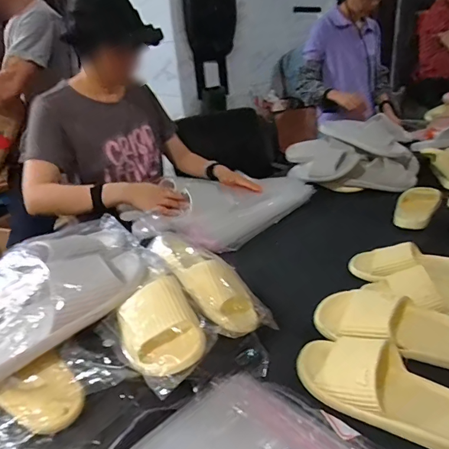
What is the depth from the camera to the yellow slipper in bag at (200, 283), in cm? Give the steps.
Edges: (169, 233), (251, 332)
Actual size parallel to the image plane ≈ 20.8 cm
Size in pixels = √((251 − 169)² + (332 − 233)²) = 129 px
Focal length ≈ 390 px
Depth = focal length × actual size / size in pixels = 390 × 20.8 / 129 = 62.9 cm
